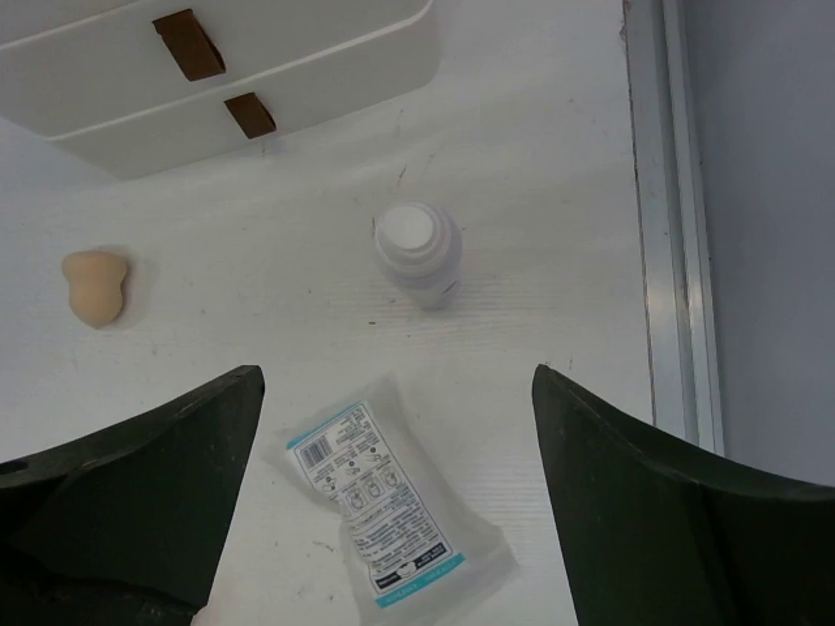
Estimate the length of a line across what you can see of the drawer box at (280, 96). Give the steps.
True size: about 24.8 cm
Edges: (96, 163), (435, 40)
Size in the image = sqrt((435 - 96)^2 + (163 - 40)^2) = 361 px
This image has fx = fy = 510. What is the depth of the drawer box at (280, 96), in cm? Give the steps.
Distance = focal length * true size / size in the image = 510 * 24.8 / 361 = 35.0 cm
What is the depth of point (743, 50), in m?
0.332
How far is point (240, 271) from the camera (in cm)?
37.7
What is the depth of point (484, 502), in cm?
35.3
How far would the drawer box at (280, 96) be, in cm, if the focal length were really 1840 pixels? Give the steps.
Distance = focal length * true size / size in the image = 1840 * 24.8 / 361 = 126.4 cm
